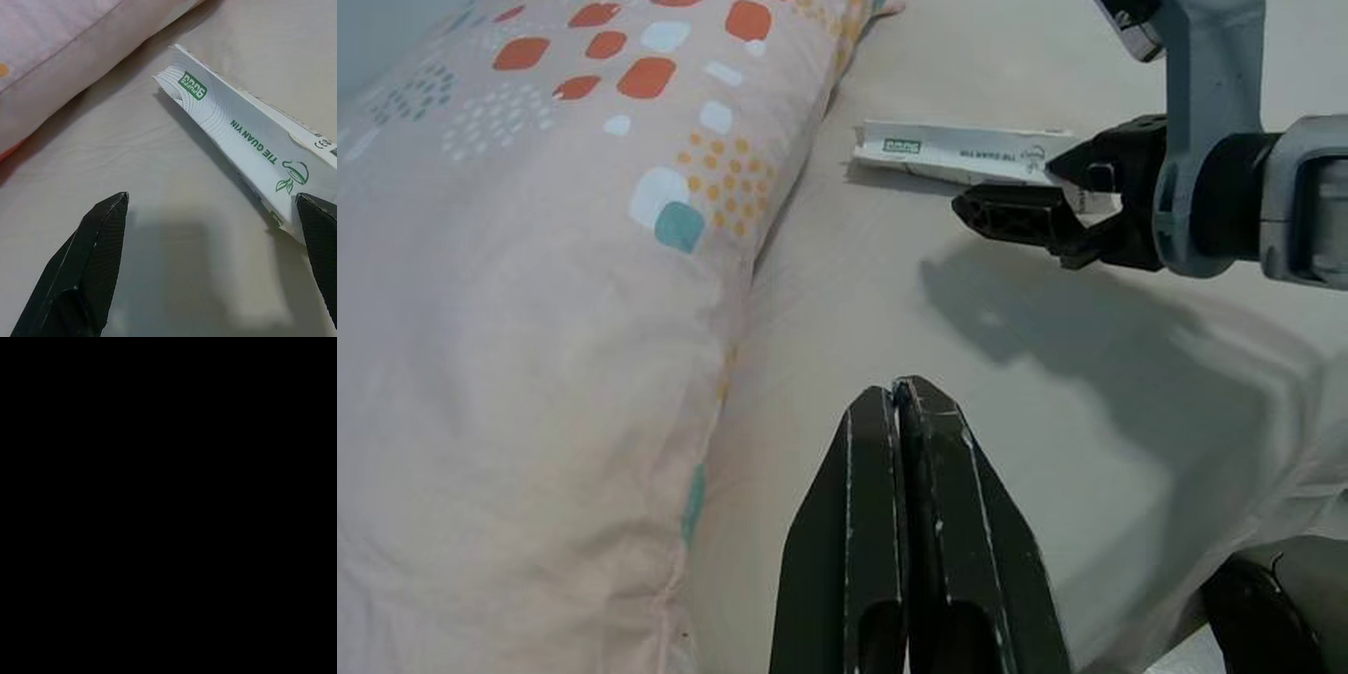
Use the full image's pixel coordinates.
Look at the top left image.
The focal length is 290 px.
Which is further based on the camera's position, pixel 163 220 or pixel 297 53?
pixel 297 53

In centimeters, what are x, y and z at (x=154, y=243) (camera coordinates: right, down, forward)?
(-0.6, 3.5, 13.3)

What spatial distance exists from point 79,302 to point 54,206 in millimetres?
107

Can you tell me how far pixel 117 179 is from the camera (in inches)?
6.36

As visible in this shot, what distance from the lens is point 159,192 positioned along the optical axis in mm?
147

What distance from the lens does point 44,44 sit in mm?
160

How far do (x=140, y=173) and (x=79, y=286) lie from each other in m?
0.09

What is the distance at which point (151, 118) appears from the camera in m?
0.18

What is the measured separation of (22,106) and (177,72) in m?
0.10

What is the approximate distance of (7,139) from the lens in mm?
197

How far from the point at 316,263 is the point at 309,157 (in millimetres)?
38

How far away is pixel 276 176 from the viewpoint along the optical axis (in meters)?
0.12

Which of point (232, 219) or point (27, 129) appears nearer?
point (232, 219)

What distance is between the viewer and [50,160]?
0.19 m

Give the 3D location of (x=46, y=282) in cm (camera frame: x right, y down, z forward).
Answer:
(-2.9, 2.7, 7.0)

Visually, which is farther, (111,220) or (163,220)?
(163,220)

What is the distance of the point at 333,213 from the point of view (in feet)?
0.28
